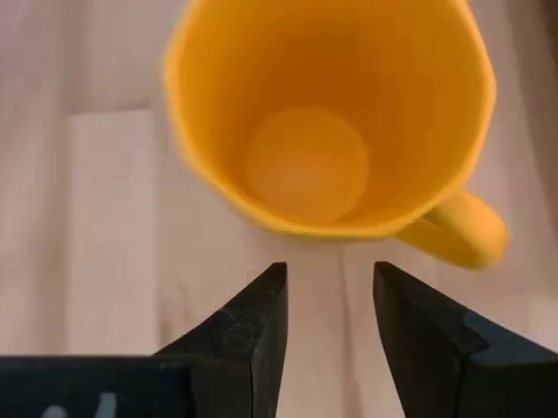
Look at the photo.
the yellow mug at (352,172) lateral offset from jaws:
Right by 1.4 centimetres
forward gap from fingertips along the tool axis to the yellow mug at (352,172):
7.8 centimetres
